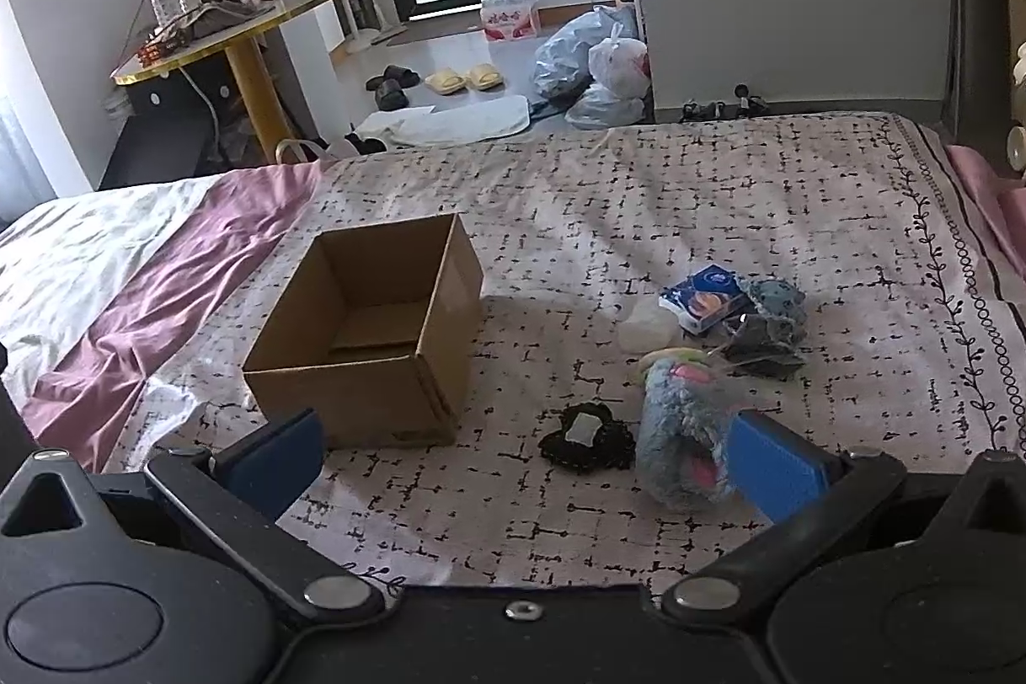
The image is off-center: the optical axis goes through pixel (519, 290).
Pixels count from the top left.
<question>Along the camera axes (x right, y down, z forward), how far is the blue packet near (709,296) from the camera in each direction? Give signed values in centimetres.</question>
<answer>[16.4, 2.9, 54.0]</answer>
